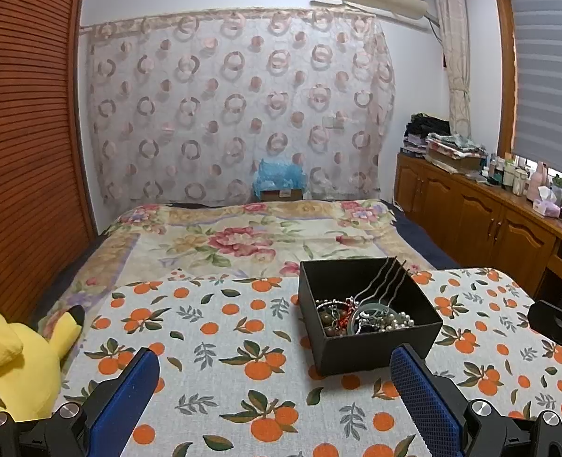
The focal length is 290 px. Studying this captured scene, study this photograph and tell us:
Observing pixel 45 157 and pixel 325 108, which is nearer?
pixel 45 157

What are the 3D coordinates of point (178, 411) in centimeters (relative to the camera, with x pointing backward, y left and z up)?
(-20.8, 9.3, -16.1)

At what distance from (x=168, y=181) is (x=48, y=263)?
1365mm

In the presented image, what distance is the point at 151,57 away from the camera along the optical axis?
5.504ft

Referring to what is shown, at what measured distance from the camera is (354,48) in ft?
6.082

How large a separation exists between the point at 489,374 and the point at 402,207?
2.215 m

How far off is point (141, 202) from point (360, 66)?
197.7 centimetres

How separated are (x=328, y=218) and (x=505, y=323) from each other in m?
1.113

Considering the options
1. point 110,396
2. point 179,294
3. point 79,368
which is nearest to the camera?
point 110,396

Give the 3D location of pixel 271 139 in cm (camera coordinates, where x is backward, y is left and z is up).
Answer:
(-209.0, 6.9, 66.9)

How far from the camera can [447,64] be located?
1729 millimetres

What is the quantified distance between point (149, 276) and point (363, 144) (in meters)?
1.848

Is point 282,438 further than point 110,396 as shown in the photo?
Yes

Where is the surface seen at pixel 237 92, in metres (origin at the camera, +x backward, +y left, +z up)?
(-1.911, 0.307, 0.993)

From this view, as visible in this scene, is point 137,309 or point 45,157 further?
point 45,157

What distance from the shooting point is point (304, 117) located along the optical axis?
2055mm

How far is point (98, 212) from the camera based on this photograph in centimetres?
198.1

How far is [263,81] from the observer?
75.24 inches

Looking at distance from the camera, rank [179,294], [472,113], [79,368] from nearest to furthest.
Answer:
[79,368]
[179,294]
[472,113]

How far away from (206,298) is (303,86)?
1.988 meters

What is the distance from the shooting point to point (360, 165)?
2190mm

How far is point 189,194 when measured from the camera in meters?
2.128

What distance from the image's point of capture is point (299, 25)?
5.759 feet
